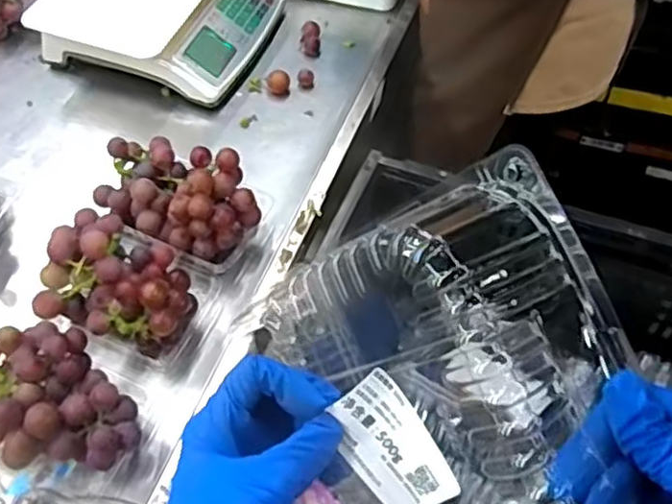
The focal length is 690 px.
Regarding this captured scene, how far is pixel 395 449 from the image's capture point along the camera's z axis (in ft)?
0.998

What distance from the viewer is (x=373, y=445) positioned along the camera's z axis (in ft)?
1.002

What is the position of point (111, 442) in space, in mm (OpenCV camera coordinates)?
(-187, 154, 554)

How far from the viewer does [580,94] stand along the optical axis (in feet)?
3.021

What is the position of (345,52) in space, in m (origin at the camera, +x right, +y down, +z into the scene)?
(0.006, -0.277, 0.932)

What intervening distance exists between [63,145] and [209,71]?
0.208 metres

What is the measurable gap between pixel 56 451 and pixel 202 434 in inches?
13.56

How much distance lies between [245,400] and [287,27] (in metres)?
0.762

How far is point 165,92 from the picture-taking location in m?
0.878

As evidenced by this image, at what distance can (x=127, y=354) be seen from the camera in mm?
654

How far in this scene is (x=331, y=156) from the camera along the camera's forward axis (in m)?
0.787

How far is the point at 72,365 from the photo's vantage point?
593 mm

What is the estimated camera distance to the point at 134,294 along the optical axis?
617mm

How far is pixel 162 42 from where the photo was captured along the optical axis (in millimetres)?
812

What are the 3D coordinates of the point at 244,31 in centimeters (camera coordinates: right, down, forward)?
(-12.9, -30.0, 90.0)

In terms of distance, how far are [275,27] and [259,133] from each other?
0.198 meters

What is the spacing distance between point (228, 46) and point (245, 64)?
3.3 centimetres
